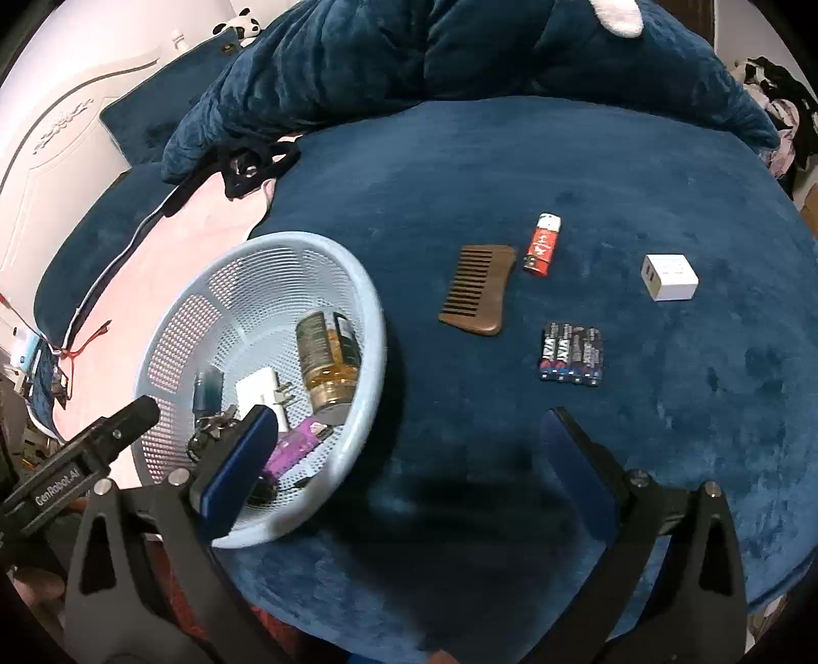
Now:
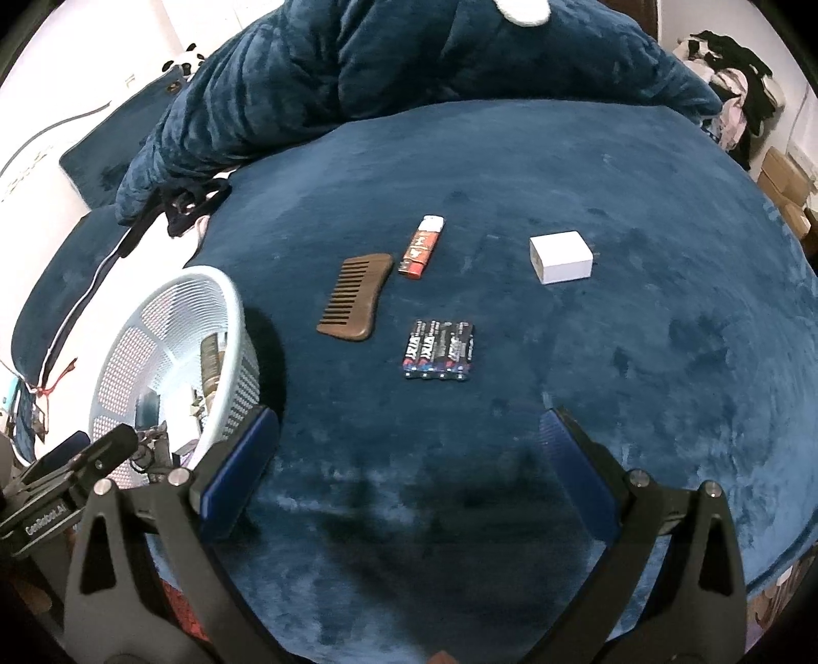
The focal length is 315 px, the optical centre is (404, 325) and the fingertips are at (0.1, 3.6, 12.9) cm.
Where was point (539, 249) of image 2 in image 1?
[656, 266]
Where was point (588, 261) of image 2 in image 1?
[693, 285]
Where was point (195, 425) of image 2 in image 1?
[281, 415]
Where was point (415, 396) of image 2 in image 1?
[550, 399]
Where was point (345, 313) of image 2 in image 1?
[472, 305]
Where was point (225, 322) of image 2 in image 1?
[336, 300]
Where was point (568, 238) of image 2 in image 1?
[678, 260]
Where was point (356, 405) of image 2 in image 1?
[489, 405]
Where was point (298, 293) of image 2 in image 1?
[410, 276]
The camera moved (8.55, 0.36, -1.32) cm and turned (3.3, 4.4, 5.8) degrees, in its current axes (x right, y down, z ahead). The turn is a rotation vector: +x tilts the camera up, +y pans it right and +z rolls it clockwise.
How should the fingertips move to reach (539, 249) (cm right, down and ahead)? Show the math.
Match in image 1: (656, 266)
Lens distortion: too large to triangulate
Depth ≈ 23.5 cm
Right of the camera ≈ 11.0 cm
Down from the camera ≈ -6.3 cm
Offset = (right, down, depth) - fingertips = (11.0, -6.3, 23.5) - (0.1, 3.6, 12.9) = (10.9, -9.9, 10.6) cm
If I closed now, would that point be between the fingertips? no
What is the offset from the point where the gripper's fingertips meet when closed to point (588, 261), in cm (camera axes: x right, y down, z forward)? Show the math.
Match in image 1: (693, 285)
Lens distortion: too large to triangulate
Depth ≈ 21.9 cm
Right of the camera ≈ 14.8 cm
Down from the camera ≈ -5.2 cm
Offset = (right, down, depth) - fingertips = (14.8, -5.2, 21.9) - (0.1, 3.6, 12.9) = (14.7, -8.8, 9.0) cm
If I closed now, would that point be between the fingertips? no
